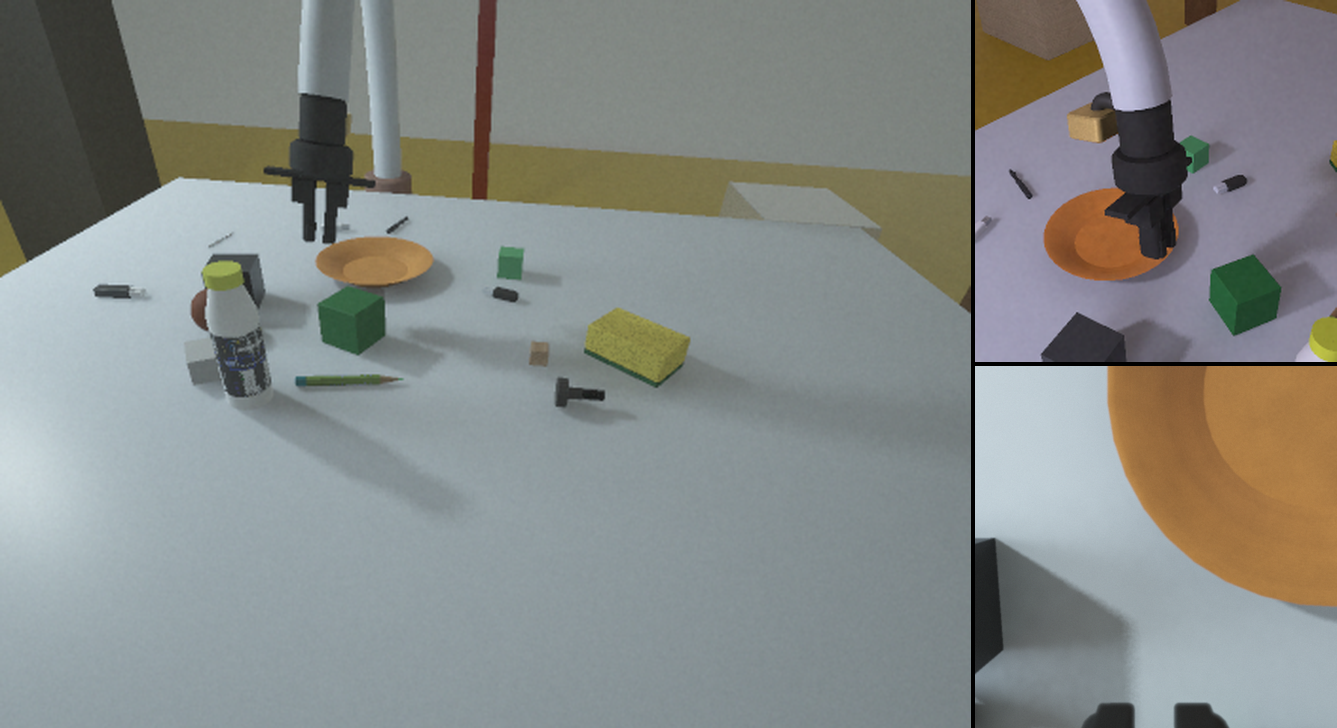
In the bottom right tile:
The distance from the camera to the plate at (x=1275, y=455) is 17.7 cm.
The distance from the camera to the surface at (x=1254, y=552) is 17.3 cm.
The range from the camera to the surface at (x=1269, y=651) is 19.3 cm.
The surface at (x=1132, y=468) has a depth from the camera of 16.7 cm.
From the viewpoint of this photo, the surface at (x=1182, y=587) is 19.3 cm away.
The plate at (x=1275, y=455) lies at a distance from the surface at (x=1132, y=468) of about 5.5 cm.
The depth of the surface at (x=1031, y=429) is 19.0 cm.
